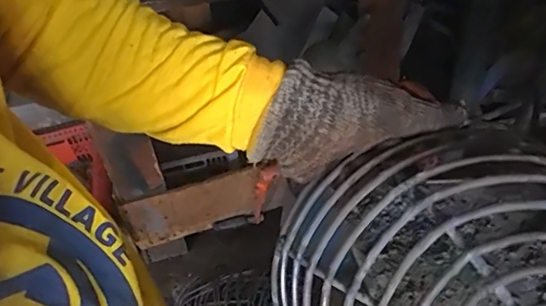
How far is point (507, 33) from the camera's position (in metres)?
1.397

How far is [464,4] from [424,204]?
135.7 cm

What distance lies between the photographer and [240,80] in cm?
35.1

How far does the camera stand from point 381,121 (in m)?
0.349

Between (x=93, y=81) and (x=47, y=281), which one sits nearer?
(x=47, y=281)

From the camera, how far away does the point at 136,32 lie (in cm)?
36.3

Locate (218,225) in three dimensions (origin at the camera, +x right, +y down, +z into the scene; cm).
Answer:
(-15.2, 20.3, 143.2)

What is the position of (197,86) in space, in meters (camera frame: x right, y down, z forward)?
(-0.052, -0.045, 0.361)

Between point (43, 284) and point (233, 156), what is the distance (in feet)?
3.807

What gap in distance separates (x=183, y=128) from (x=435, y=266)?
21.2 centimetres

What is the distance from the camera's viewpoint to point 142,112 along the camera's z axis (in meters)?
0.375

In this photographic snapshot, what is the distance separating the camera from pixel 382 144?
0.363 metres

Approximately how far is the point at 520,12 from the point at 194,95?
4.152 feet

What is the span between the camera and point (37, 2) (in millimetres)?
338

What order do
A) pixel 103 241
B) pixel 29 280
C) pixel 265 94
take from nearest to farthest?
pixel 29 280, pixel 103 241, pixel 265 94

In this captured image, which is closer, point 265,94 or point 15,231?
point 15,231

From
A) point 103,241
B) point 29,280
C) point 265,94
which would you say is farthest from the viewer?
point 265,94

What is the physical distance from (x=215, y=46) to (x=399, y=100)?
0.132 m

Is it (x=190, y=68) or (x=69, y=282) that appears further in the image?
(x=190, y=68)

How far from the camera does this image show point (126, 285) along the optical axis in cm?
28.7

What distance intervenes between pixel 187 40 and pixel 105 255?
0.164m

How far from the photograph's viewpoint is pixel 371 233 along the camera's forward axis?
1.330 feet

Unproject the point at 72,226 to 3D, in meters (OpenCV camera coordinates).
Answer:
(-0.110, 0.041, 0.280)
